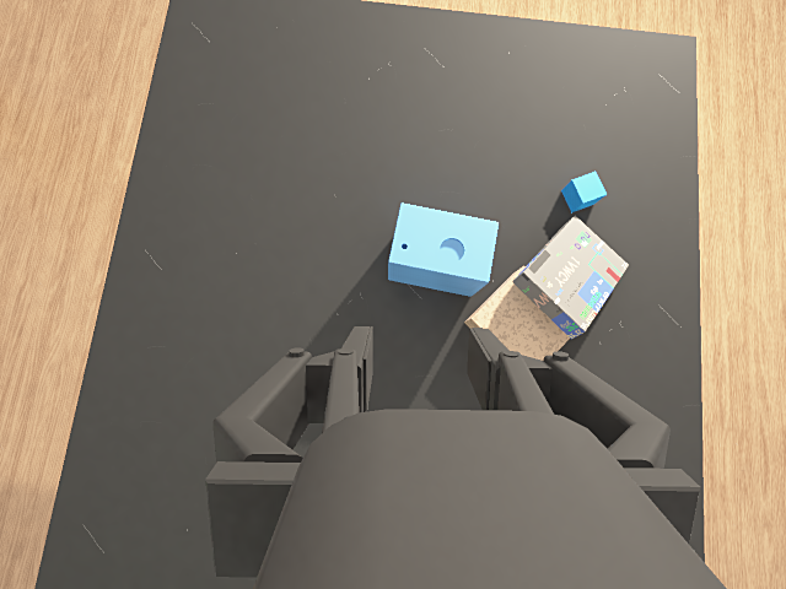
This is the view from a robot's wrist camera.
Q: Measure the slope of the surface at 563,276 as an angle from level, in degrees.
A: 25 degrees
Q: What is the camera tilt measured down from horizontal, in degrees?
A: 80 degrees
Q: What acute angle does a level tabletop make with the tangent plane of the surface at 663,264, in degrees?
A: 0 degrees
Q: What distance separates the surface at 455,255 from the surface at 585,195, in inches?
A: 6 inches
